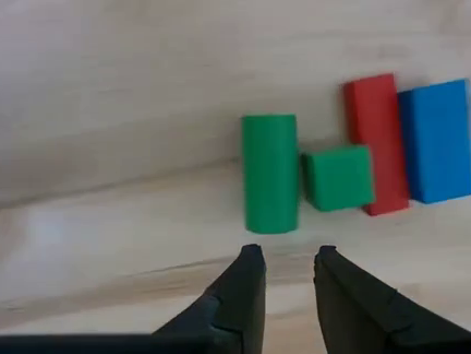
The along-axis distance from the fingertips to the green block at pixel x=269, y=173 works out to 7.2 centimeters.
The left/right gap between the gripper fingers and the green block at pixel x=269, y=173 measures 0.5 centimeters left.
